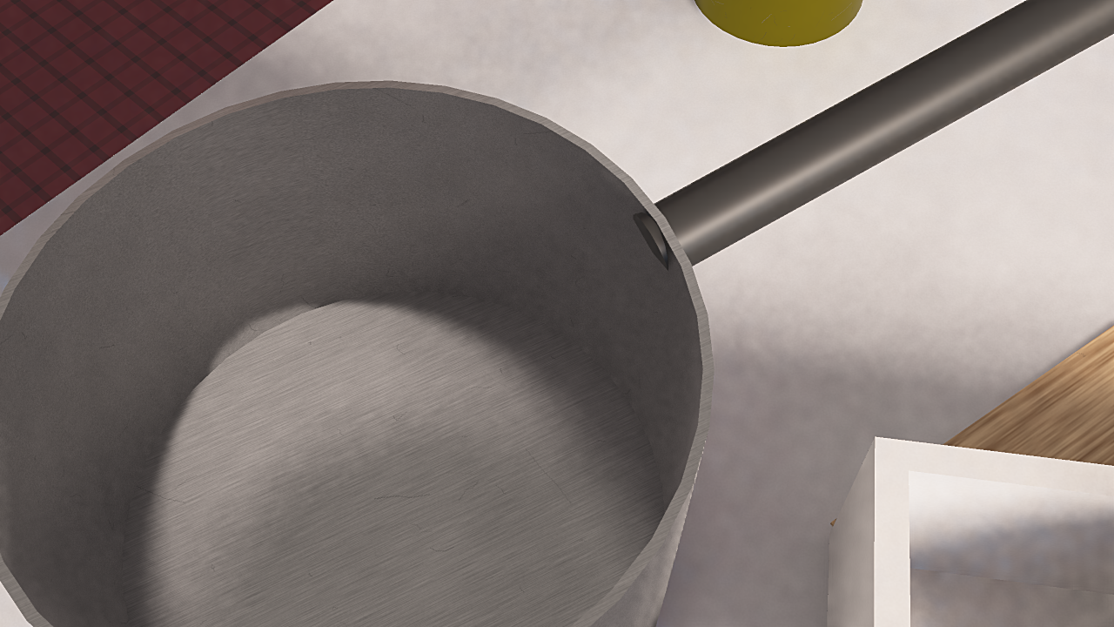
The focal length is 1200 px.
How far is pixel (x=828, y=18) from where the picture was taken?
53.1cm
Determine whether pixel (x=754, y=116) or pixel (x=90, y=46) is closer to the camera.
pixel (x=754, y=116)
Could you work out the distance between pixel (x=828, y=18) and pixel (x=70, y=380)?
34.9cm
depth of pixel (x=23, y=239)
48.9cm
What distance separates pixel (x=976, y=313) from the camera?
46.3cm
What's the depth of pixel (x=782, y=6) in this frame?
52.0cm
